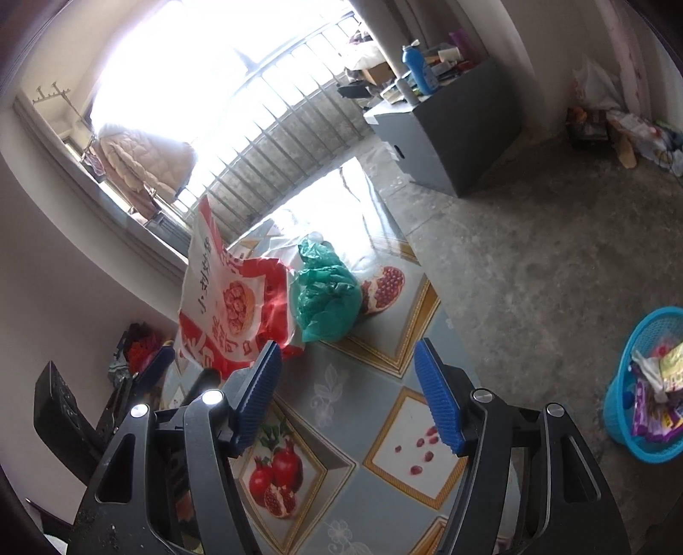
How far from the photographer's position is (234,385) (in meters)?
0.08

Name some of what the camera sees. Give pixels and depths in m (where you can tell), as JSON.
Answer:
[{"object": "table", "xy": [384, 384], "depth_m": 0.190}, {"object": "blue basket", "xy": [640, 384]}, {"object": "green bag", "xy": [327, 295], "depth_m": 0.222}, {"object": "grey cabinet", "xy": [453, 128], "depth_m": 0.763}, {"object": "paper bag", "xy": [226, 312], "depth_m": 0.276}]

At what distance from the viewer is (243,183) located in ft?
7.02

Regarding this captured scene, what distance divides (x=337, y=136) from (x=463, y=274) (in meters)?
1.82

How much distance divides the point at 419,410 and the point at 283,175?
2354 mm

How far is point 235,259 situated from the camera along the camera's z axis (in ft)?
1.05

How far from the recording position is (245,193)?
7.242ft

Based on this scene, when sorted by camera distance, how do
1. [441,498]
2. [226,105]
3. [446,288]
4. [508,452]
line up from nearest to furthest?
[508,452]
[441,498]
[446,288]
[226,105]

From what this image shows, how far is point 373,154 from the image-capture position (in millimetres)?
1653

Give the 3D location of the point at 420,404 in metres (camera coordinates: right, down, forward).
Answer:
(0.049, 0.086, 0.164)

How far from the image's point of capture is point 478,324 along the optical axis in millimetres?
628

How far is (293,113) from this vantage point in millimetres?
1812

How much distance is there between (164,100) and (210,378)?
2535 mm

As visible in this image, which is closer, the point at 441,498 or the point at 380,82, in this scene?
the point at 441,498

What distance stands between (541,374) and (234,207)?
2.55 meters

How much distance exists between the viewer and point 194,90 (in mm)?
1468

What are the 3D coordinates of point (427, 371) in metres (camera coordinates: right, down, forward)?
(0.033, 0.038, 0.102)

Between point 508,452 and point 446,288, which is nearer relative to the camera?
point 508,452
